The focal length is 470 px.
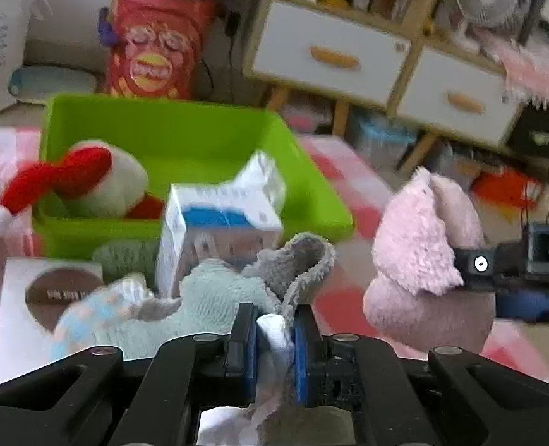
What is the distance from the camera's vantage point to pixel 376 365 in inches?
3.54

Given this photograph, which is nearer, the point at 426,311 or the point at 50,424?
the point at 50,424

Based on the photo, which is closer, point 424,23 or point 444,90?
point 424,23

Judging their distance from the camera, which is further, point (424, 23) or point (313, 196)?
point (424, 23)

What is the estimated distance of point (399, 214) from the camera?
204 mm

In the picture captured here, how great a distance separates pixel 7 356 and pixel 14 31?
1.007 m

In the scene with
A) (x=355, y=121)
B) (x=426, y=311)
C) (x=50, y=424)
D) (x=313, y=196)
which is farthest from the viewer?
(x=355, y=121)

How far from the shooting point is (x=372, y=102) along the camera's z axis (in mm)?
1147

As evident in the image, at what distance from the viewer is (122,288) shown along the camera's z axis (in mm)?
247

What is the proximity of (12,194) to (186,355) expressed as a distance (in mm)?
220

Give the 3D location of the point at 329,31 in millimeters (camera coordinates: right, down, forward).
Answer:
(127, -440, 1025)

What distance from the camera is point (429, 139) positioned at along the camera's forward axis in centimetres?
126.1

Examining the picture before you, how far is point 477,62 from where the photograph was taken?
109.2 cm

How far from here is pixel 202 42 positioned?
3.644 feet

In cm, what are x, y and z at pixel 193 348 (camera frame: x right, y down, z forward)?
(-1.7, 2.7, 9.7)

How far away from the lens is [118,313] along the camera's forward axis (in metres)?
0.228

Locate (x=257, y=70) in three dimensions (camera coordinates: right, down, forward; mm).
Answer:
(-41, -358, 1072)

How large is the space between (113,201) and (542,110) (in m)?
1.260

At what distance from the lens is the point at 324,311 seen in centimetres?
37.9

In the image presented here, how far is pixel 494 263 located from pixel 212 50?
1191 mm

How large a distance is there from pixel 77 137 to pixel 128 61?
0.715 m

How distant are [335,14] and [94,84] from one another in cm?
68.8

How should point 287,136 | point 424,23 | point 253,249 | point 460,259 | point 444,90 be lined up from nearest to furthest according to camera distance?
point 460,259 → point 253,249 → point 287,136 → point 424,23 → point 444,90
